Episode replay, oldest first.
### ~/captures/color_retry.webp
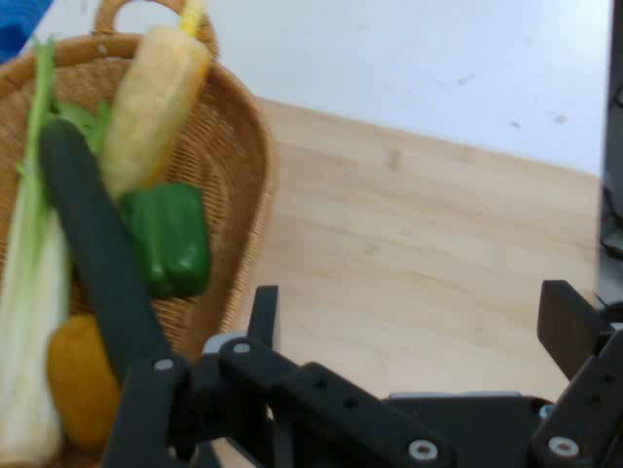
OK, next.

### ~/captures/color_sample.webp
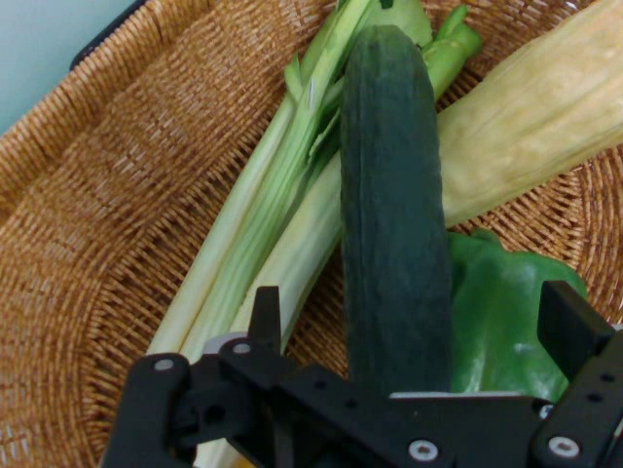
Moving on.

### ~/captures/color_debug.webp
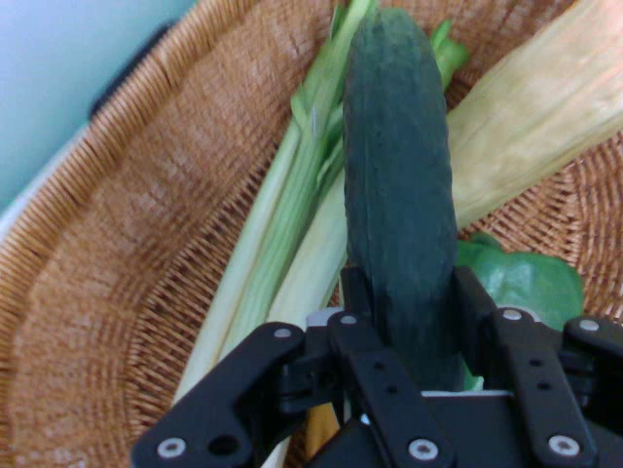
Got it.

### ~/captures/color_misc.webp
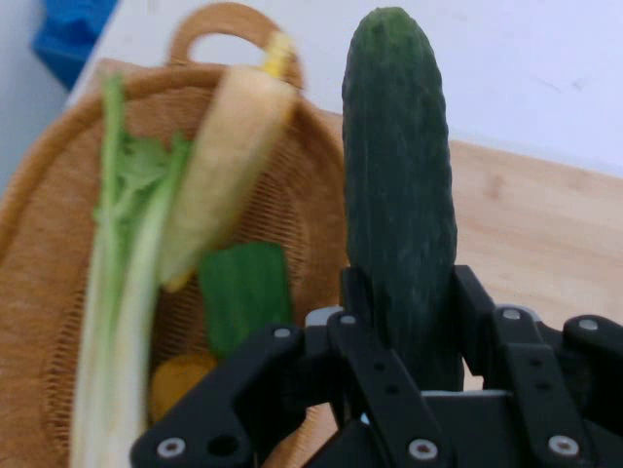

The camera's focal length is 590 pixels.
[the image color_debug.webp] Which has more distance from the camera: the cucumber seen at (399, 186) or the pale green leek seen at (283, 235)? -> The pale green leek.
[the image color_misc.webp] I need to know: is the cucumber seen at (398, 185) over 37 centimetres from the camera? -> No.
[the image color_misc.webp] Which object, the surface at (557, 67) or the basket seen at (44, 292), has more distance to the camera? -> The surface at (557, 67).
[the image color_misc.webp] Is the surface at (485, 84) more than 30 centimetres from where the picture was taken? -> Yes.
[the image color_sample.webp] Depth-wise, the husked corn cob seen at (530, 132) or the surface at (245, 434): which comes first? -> The surface at (245, 434).
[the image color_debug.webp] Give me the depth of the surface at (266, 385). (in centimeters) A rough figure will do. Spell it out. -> Twelve centimetres.
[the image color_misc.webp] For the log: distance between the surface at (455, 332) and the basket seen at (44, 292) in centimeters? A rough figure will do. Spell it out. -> Thirty-eight centimetres.
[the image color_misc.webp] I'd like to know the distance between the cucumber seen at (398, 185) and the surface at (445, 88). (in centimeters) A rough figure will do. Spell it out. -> Thirty-eight centimetres.
